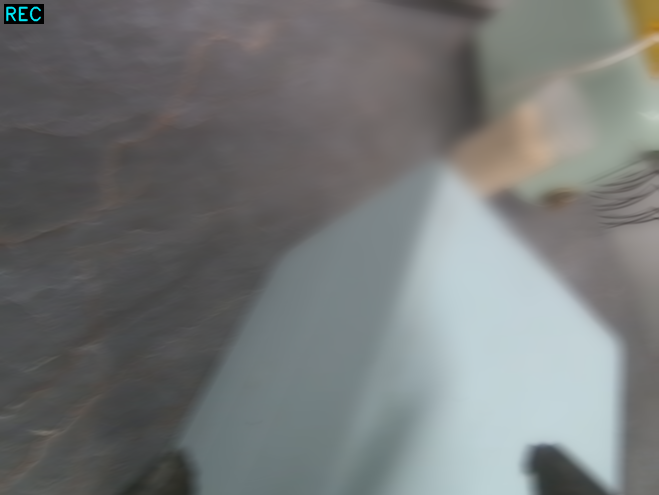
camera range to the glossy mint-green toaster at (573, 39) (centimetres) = 35.9
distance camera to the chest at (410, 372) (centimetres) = 11.1
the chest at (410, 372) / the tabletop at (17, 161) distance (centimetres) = 23.2
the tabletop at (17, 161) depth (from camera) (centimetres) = 22.1
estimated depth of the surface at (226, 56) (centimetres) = 30.2
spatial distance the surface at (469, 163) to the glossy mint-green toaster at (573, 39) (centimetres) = 14.7
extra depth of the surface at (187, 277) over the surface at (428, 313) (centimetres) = 13.0
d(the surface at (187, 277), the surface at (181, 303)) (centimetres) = 1.5
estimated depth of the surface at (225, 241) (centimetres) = 26.8
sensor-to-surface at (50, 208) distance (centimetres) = 22.3
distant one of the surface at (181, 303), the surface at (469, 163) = surface at (469, 163)
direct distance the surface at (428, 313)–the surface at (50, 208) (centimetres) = 21.2
